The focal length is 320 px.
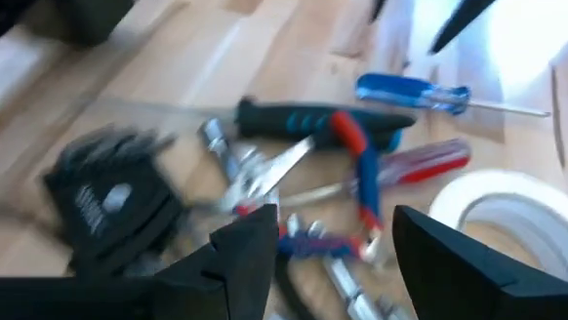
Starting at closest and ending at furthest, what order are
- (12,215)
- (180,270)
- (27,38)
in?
1. (180,270)
2. (12,215)
3. (27,38)

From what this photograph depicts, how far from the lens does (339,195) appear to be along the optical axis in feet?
0.738

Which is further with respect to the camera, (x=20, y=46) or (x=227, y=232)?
(x=20, y=46)

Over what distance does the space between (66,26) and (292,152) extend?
0.712 ft

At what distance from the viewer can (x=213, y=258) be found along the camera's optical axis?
6.8 centimetres

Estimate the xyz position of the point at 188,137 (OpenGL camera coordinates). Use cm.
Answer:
(-7.3, 1.8, -24.8)

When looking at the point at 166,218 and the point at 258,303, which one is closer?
the point at 258,303

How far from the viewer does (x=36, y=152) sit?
23.4cm

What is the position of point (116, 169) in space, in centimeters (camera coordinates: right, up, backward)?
(-10.7, -0.6, -20.6)

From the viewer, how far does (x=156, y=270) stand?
18.1cm

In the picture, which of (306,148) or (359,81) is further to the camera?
(359,81)

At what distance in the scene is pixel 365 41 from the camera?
0.327 metres

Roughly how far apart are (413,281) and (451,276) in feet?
0.067

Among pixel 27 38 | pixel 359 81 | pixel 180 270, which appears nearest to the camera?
pixel 180 270

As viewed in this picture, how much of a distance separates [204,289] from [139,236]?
0.152 metres

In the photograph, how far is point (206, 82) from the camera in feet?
0.926

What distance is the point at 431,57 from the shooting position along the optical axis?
318 millimetres

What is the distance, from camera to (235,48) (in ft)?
1.020

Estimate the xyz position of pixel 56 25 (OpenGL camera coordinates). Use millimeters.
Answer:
(-187, 110, -268)

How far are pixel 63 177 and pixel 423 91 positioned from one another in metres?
0.270

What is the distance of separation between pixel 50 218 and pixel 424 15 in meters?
0.405

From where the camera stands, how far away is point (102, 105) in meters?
0.262

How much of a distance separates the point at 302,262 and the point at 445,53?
268 millimetres
